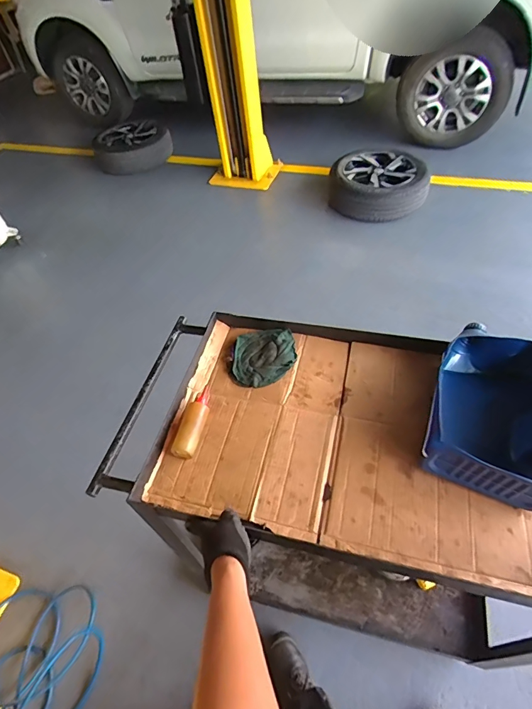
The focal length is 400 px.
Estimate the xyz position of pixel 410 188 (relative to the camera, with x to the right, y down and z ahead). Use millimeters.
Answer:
(938, -1072, 2598)

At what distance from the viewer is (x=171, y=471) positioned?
0.747 metres

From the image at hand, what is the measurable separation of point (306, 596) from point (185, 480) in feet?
2.614

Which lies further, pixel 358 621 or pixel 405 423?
pixel 358 621

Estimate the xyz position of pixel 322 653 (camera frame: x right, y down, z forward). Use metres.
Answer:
(0.167, 0.879, 1.180)

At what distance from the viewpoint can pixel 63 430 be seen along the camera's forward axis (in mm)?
1850

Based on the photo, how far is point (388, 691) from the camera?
113.5cm

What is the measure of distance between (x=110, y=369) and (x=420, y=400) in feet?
5.811

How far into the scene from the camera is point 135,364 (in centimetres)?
213.7

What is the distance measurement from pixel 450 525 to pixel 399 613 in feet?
2.525

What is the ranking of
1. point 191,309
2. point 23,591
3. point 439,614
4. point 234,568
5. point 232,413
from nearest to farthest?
point 234,568
point 232,413
point 439,614
point 23,591
point 191,309

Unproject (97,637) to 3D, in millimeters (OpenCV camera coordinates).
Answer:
(-517, 868, 1233)

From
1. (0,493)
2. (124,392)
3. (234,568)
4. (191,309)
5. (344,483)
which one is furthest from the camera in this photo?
(191,309)

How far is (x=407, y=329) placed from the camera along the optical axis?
7.813 feet

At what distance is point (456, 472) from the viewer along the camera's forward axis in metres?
0.649

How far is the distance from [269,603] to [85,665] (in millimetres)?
597

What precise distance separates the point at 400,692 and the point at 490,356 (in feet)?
3.348

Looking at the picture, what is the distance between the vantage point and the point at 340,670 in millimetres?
1156

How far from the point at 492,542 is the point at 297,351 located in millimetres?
490

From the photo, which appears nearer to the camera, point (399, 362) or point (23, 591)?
point (399, 362)

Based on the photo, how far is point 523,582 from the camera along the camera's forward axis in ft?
1.936

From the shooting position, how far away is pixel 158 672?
121.5 centimetres

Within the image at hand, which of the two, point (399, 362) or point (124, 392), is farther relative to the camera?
point (124, 392)
